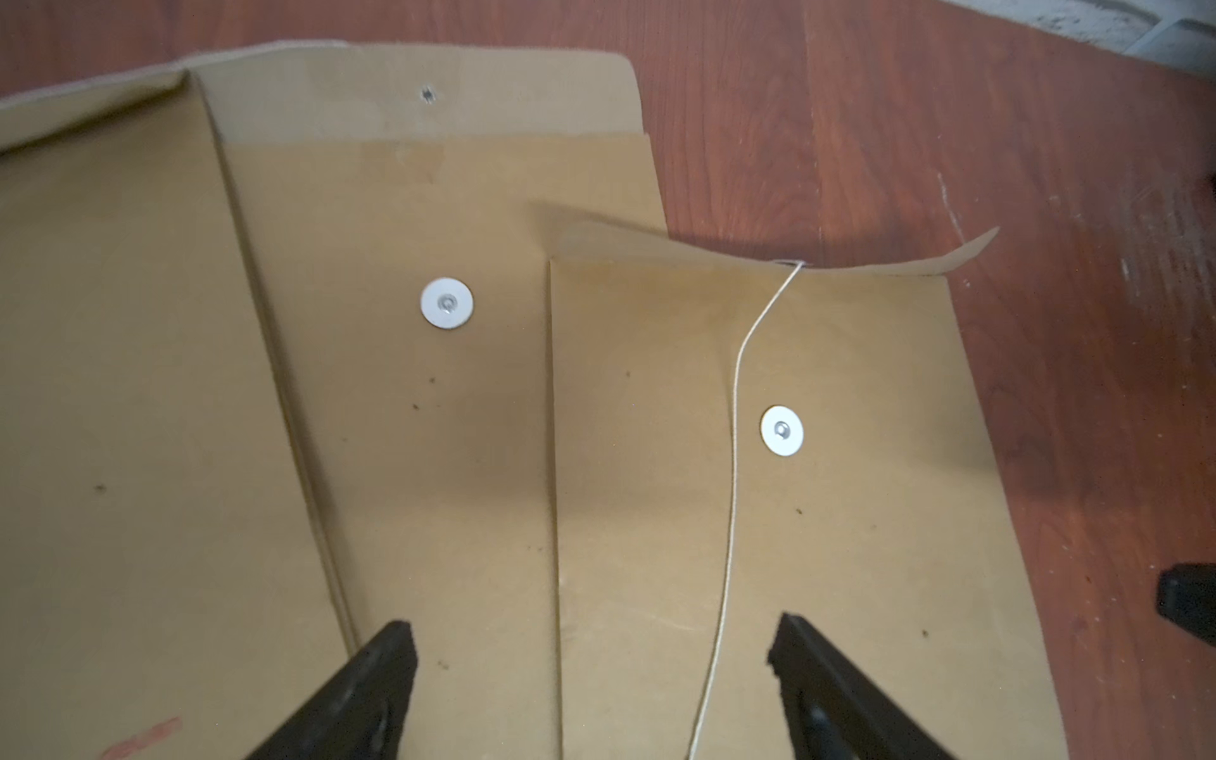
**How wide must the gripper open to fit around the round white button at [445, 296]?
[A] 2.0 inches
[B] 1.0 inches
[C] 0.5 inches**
[B] 1.0 inches

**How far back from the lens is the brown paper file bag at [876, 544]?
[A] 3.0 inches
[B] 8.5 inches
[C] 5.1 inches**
[B] 8.5 inches

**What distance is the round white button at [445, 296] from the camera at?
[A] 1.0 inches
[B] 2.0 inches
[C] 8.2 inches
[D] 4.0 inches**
[C] 8.2 inches

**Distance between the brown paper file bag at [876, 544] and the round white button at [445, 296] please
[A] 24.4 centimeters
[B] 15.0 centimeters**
[A] 24.4 centimeters

